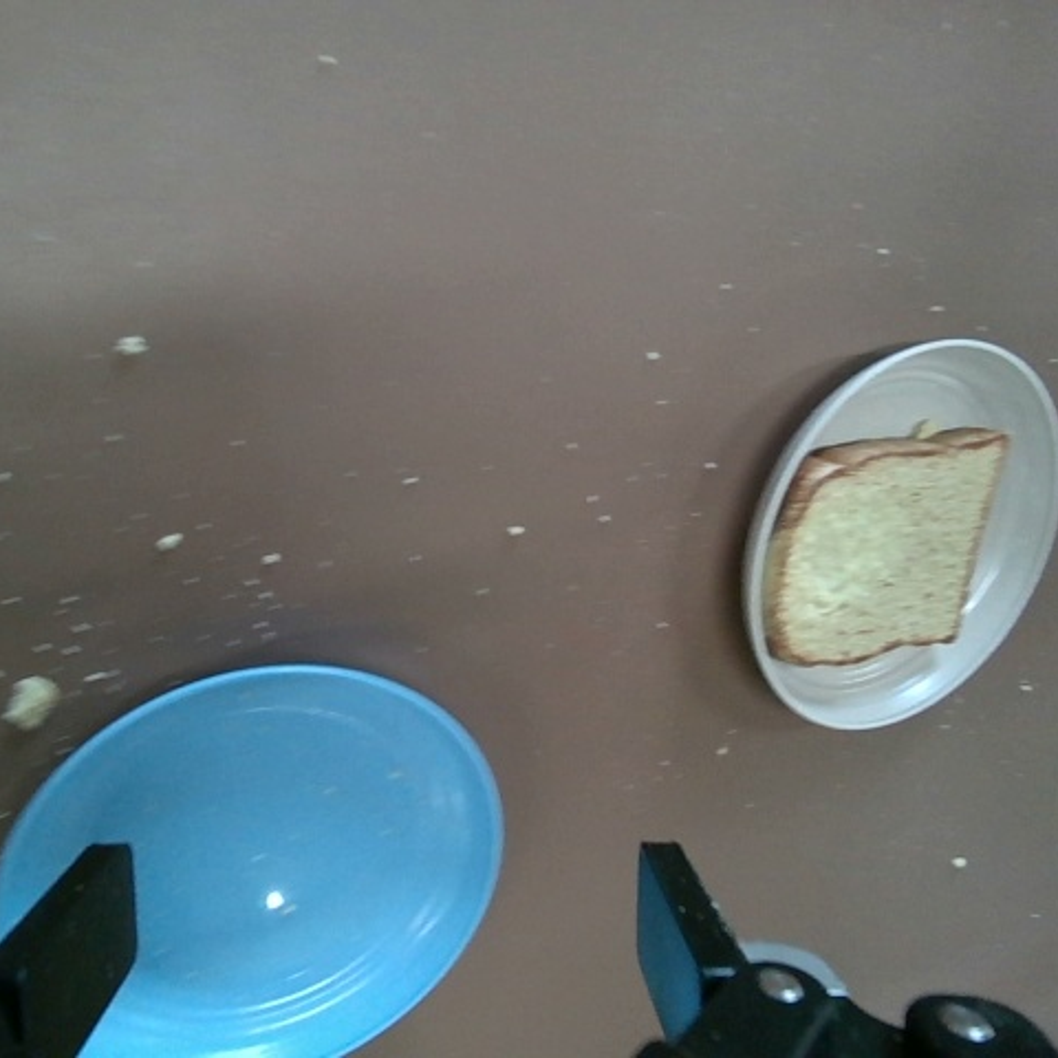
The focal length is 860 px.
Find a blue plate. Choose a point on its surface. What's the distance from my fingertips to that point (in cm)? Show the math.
Where the fingertips would meet: at (390, 861), depth: about 16.4 cm
Blue plate: at (307, 814), depth: about 35.4 cm
Forward = object depth - fingertip depth = 35.4 - 16.4 = 19.0 cm
Right of the fingertips: about -4.6 cm
Down from the fingertips: about 5.2 cm
Straight-line distance = sqrt(forward^2 + right^2 + down^2) = sqrt(19.0^2 + (-4.6)^2 + 5.2^2) = 20.2 cm
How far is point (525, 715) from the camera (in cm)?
38.7
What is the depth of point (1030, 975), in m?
0.628
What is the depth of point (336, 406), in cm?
31.3
